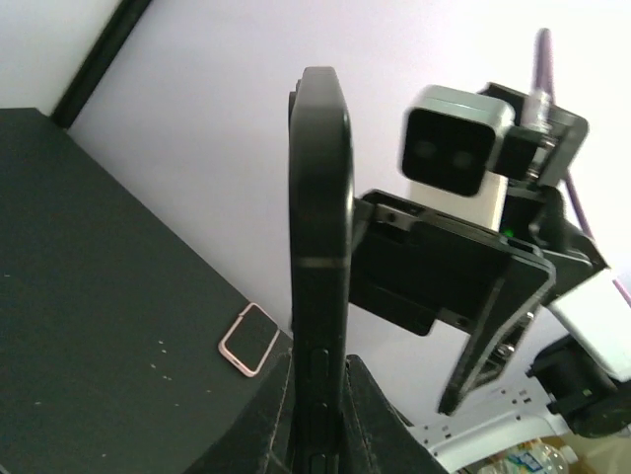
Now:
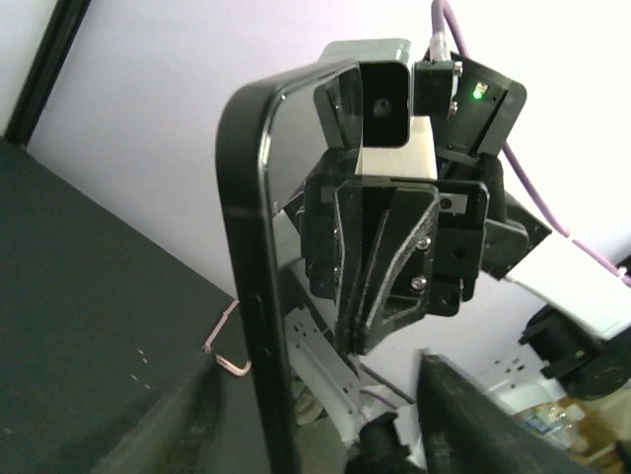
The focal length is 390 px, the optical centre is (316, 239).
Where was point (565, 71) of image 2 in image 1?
[598, 122]
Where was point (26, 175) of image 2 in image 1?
[67, 156]
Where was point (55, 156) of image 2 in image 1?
[94, 141]
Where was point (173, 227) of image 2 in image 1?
[197, 223]
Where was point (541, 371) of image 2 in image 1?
[547, 406]
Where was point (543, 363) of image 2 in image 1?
[550, 398]
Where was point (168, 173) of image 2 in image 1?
[200, 170]
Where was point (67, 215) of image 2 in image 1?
[102, 200]
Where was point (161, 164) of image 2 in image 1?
[195, 161]
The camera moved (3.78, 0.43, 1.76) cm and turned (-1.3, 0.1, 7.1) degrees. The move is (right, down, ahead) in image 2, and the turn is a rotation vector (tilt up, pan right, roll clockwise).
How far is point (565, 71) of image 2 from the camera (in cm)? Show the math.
In image 1: (598, 122)
Lens distortion: small
Without the rotation = (598, 122) rotated by (1.3, -0.1, -7.1) degrees = (582, 78)
Disparity in x = 582 − 565 = 17 px
Pixels from centre = 582 − 316 = 266 px
Depth = (focal length × move right − pixels from centre × move ahead) / disparity = (390 × 3.78 − 266 × 1.76) / 17 = (1474.2 − 468.16) / 17 = 1006.04 / 17 = 59.2 cm
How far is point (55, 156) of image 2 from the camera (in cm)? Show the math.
In image 1: (94, 141)
Lens distortion: small
Without the rotation = (94, 141) rotated by (1.3, -0.1, -7.1) degrees = (81, 160)
Disparity in x = 81 − 55 = 26 px
Pixels from centre = 81 − 316 = -235 px
Depth = (focal length × move right − pixels from centre × move ahead) / disparity = (390 × 3.78 − (-235) × 1.76) / 26 = (1474.2 − (-413.6)) / 26 = 1887.8 / 26 = 72.6 cm
